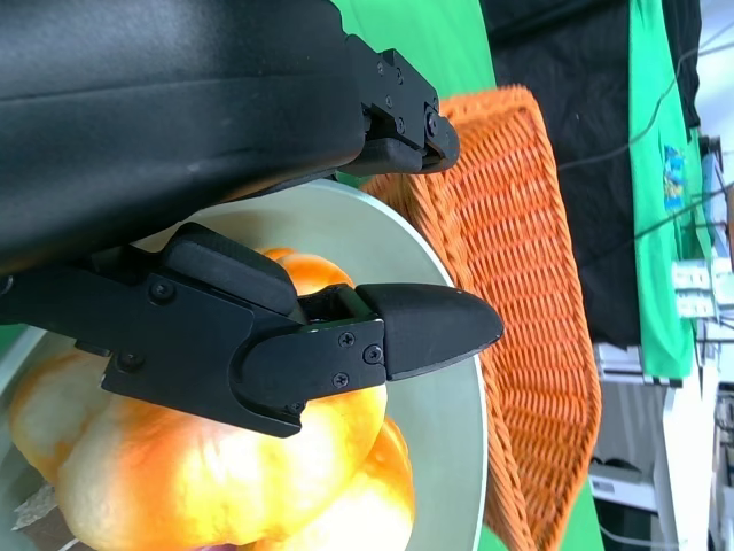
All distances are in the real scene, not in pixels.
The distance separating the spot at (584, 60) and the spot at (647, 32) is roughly 0.110 m.
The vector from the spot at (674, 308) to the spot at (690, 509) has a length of 0.585 m.
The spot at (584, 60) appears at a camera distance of 0.724 m.
